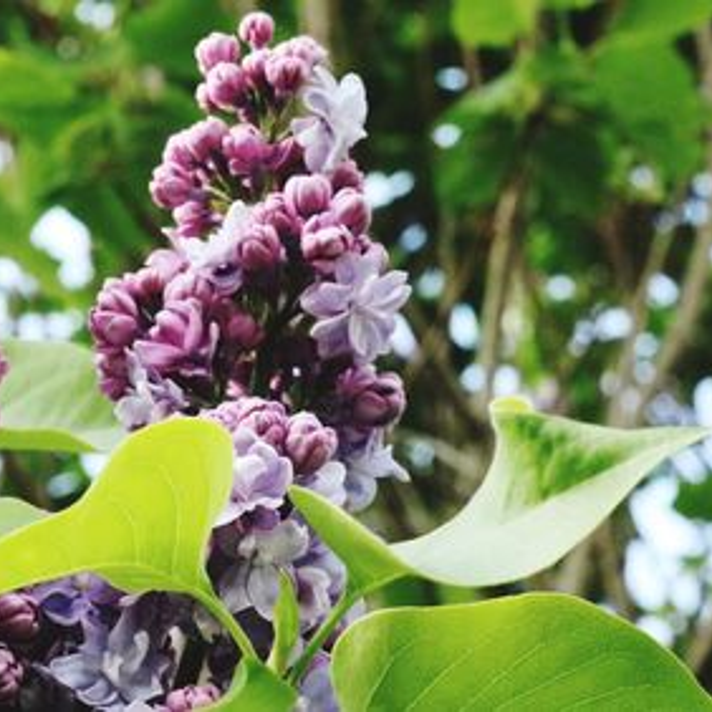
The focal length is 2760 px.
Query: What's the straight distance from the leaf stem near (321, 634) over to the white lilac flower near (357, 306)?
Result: The distance is about 5.4cm.
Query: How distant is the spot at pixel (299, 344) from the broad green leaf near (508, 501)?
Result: roughly 4.4cm
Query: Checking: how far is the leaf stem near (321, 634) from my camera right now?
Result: Somewhere near 41.8cm.
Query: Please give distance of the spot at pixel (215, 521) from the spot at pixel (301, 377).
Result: About 5.1cm apart.
